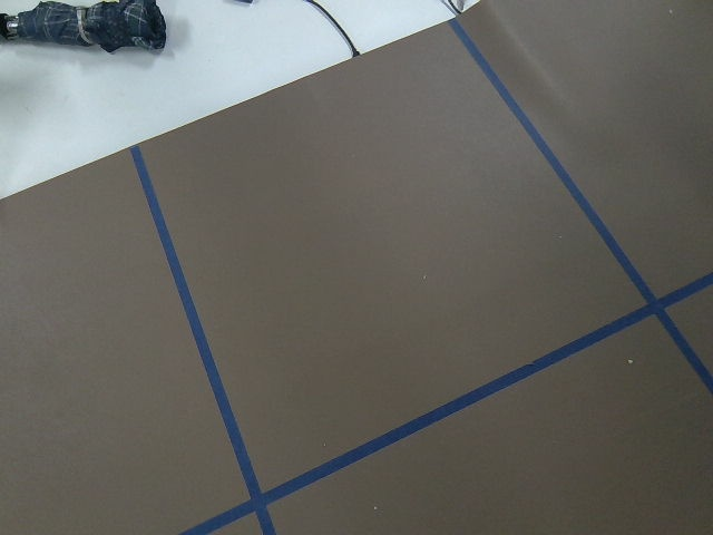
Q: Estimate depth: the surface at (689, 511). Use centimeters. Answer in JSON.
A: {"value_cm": 42.6}
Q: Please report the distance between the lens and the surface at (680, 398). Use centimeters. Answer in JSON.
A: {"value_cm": 45.8}
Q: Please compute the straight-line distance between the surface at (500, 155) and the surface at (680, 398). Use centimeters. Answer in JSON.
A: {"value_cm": 28.9}
